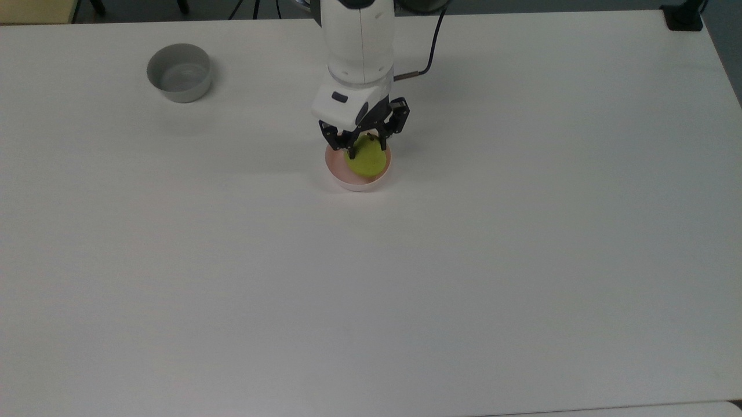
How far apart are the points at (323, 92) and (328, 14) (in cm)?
11.8
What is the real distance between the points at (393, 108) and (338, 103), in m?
0.147
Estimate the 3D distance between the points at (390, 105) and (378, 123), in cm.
3.4
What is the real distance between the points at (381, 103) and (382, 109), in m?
0.017
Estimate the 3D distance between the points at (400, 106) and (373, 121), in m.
0.071
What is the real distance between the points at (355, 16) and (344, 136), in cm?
28.8
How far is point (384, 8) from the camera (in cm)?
56.9
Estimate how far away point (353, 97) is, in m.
0.662
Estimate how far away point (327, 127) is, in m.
0.779
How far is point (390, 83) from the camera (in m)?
0.693
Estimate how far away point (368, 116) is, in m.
0.731
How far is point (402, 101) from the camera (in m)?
0.797
